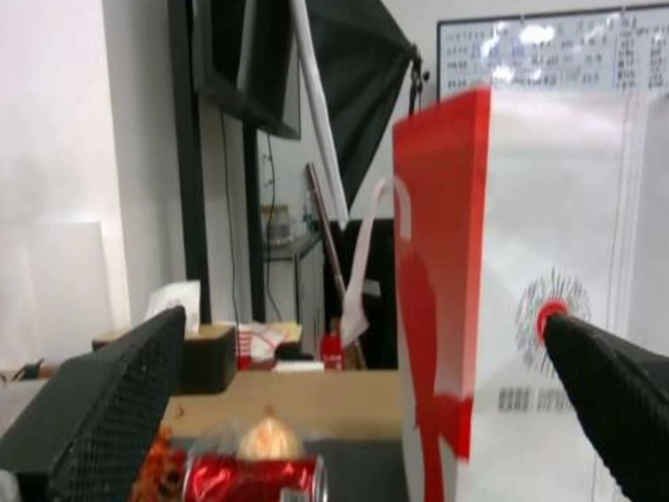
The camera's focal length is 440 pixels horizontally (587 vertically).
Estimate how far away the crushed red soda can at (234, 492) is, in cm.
44.3
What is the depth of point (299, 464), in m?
0.444
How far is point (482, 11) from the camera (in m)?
2.529
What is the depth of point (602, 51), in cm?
245.1
